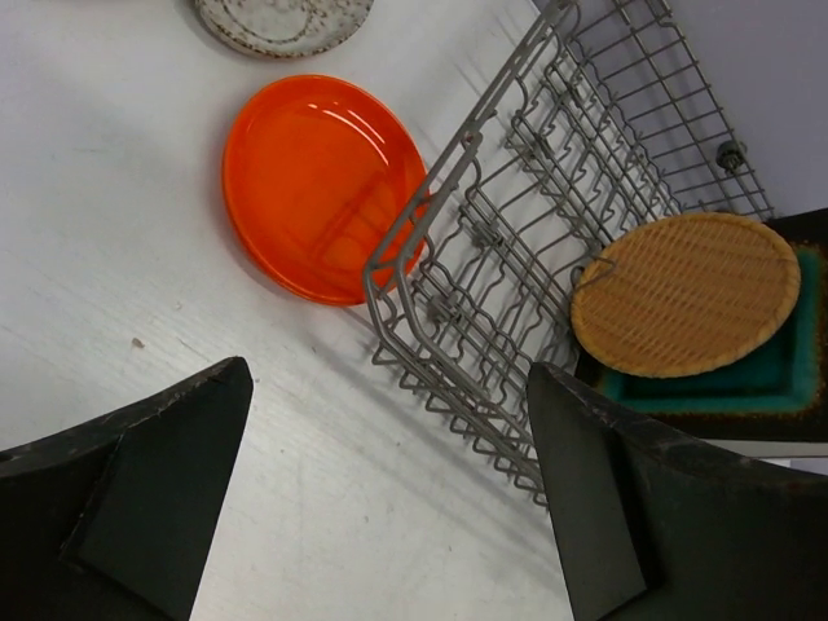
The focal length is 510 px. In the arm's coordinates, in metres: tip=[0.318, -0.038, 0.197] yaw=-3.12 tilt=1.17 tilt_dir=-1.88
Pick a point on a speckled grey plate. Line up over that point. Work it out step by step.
Speckled grey plate: at (274, 29)
Spot straight below the gripper: (205, 387)
Error right in the image ~ 0.025 m
Error up in the image ~ 0.242 m
Image right, in the arm's axes = (cos(yaw), sin(yaw)) = (cos(-3.12), sin(-3.12)) = (-1.000, -0.022)
Image up, in the arm's axes = (-sin(yaw), cos(yaw)) = (0.022, -1.000)
Move = error right * image right + error up * image up = 0.025 * (-1.000, -0.022) + 0.242 * (0.022, -1.000) = (-0.020, -0.243) m
New position = tip + move = (0.318, -0.038) + (-0.020, -0.243) = (0.298, -0.281) m
Distance to move = sqrt((-0.020)**2 + (-0.243)**2) = 0.244 m
Lined up before moving (within 0.02 m)? 0.244 >= 0.02, so no
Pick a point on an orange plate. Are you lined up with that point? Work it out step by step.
Orange plate: at (324, 168)
Spot straight below the gripper: (205, 387)
Error right in the image ~ 0.063 m
Error up in the image ~ 0.148 m
Image right, in the arm's axes = (cos(yaw), sin(yaw)) = (cos(-3.12), sin(-3.12)) = (-1.000, -0.022)
Image up, in the arm's axes = (-sin(yaw), cos(yaw)) = (0.022, -1.000)
Move = error right * image right + error up * image up = 0.063 * (-1.000, -0.022) + 0.148 * (0.022, -1.000) = (-0.060, -0.149) m
New position = tip + move = (0.318, -0.038) + (-0.060, -0.149) = (0.258, -0.187) m
Distance to move = sqrt((-0.060)**2 + (-0.149)**2) = 0.161 m
Lined up (within 0.02 m)? 0.161 >= 0.02, so no
